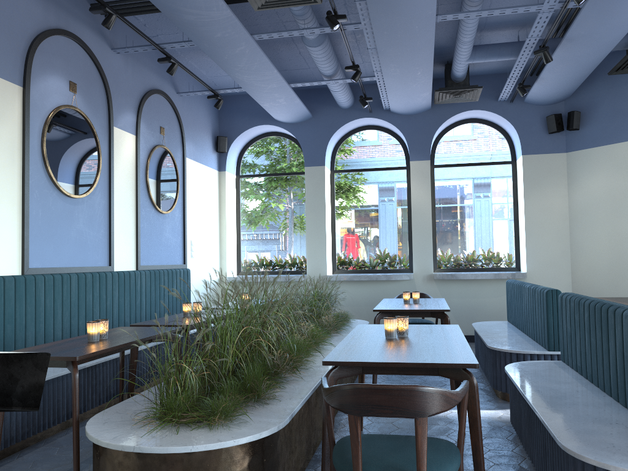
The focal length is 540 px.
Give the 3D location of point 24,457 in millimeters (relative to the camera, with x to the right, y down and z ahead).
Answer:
(-1848, 1417, 3476)

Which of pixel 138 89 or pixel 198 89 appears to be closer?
pixel 138 89

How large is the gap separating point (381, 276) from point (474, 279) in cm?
136

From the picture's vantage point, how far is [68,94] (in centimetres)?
503

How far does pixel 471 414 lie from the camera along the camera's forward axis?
7.82ft

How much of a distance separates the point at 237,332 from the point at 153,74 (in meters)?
4.62

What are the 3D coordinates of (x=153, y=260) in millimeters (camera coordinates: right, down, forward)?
(-1923, 298, 6521)

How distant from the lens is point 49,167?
4.70 metres

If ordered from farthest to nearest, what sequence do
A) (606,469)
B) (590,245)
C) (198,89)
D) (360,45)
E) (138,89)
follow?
(198,89), (590,245), (360,45), (138,89), (606,469)

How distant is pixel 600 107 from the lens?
731 cm

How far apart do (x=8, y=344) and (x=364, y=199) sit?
5768 mm

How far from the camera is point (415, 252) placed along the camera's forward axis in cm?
807

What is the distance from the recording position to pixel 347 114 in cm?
836

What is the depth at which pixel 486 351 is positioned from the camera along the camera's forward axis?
16.9 feet

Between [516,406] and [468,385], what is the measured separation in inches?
59.1

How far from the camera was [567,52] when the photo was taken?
5865 millimetres

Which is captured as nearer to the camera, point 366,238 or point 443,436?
point 443,436

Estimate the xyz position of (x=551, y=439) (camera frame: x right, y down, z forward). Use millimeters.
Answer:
(1097, 941, 2510)

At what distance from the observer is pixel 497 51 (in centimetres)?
643

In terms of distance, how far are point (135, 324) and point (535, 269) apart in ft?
18.9

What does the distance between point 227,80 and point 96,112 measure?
290cm

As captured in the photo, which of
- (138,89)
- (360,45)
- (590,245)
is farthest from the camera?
(590,245)

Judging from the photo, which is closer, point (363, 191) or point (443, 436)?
point (443, 436)
